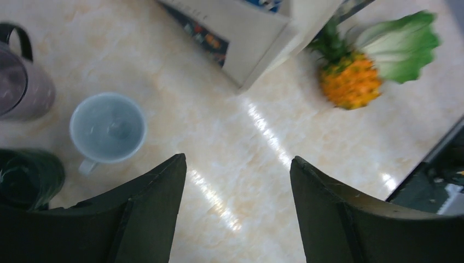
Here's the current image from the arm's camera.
[request] You're trying to reach the dark green mug seen at (19, 167). Move left or right? Answer in a sentence.
[reply] Aligning the TCP with the dark green mug seen at (19, 167) requires a shift to the left.
[request] Tell me whether the jaws would still fall short of the dark green mug seen at (19, 167) once pushed 4.6cm along their axis. Write 1 for yes and 0 for no.
[reply] 1
